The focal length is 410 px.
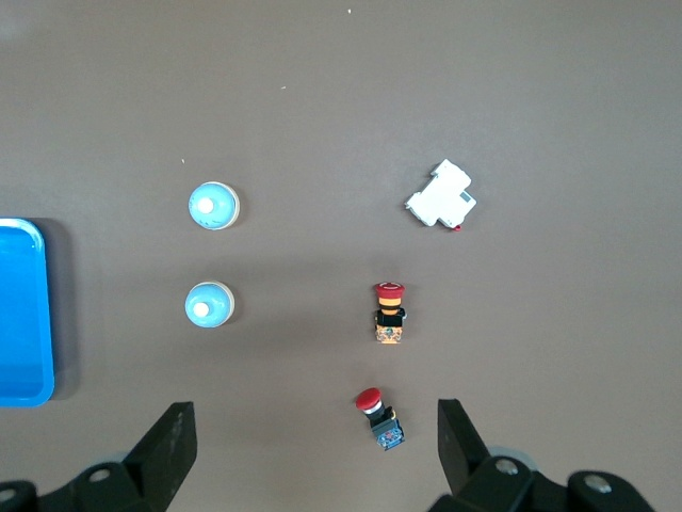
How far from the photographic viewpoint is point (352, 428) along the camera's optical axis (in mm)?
591

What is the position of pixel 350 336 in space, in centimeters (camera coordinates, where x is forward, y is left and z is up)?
(57.6, -0.9, -11.0)

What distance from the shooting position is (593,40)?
1.708 ft

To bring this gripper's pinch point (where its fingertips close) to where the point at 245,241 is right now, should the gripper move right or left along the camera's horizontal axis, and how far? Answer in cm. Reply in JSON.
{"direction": "left", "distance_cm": 12.4}

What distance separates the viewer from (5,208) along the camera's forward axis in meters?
0.572

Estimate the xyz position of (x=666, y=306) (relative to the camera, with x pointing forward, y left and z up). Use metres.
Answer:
(0.554, -0.438, -0.066)

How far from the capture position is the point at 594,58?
1.716 feet

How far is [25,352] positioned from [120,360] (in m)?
0.137

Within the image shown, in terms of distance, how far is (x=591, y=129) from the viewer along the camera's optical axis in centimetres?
53.2

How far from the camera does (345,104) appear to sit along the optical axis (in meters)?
0.541

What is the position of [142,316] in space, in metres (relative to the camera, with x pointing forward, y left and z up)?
(0.584, 0.287, -0.083)

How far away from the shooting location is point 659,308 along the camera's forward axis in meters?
0.555

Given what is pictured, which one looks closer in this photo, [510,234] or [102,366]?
[510,234]

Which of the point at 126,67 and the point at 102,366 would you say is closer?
the point at 126,67

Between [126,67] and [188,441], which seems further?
[126,67]

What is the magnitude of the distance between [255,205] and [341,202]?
117 millimetres

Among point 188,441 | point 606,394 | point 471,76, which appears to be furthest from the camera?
point 606,394

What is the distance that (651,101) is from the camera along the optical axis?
526 mm

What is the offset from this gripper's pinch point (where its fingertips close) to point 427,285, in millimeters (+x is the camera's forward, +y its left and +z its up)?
(400, -126, 22)

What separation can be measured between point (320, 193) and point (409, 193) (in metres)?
0.120

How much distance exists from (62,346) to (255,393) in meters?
0.289

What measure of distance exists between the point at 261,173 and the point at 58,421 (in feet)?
1.566

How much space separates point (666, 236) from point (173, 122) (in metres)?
0.677

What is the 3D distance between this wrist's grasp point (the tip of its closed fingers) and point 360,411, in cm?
45.4

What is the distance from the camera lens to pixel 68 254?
0.577 m

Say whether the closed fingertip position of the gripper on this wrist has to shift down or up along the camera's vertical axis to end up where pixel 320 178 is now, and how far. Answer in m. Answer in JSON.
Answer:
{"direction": "up", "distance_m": 0.166}

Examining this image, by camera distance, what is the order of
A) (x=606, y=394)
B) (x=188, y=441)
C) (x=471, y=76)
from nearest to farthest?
(x=188, y=441) → (x=471, y=76) → (x=606, y=394)
